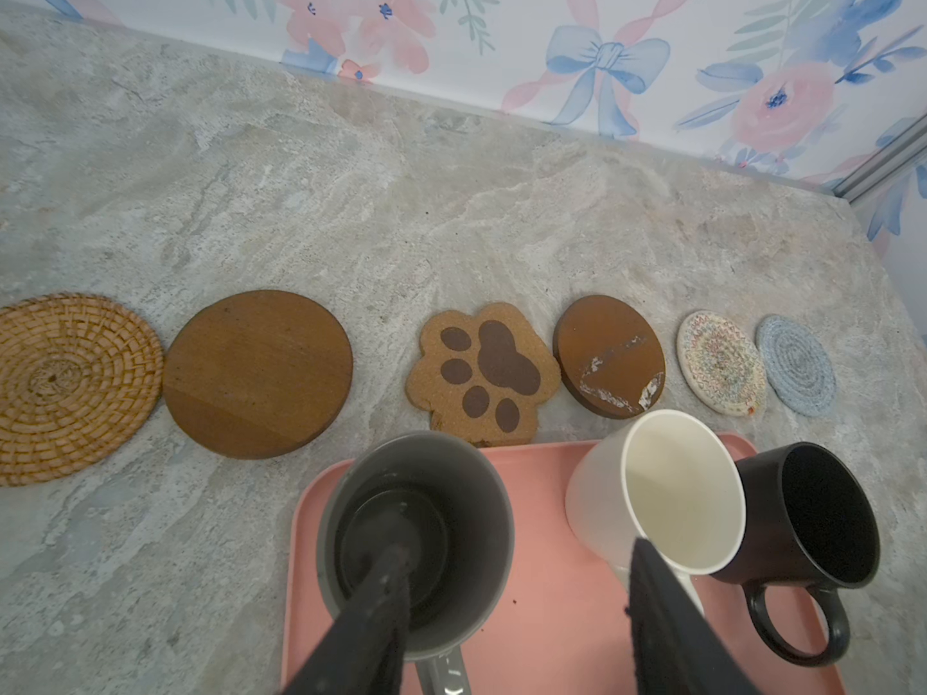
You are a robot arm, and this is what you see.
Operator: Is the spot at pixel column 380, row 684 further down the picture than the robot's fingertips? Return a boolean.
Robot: True
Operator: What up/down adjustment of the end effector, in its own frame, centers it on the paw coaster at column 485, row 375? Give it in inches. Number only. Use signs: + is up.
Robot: -4.0
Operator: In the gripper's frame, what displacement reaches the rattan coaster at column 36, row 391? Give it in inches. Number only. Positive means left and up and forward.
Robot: +10.5, -2.2, +5.3
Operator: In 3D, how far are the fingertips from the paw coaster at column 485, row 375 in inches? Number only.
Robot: 9.4
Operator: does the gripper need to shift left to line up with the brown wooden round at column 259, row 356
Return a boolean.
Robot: True
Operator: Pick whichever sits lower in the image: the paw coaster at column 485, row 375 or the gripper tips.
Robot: The gripper tips
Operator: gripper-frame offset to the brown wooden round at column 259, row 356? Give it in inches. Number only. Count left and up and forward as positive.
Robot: +6.5, -2.4, +7.0
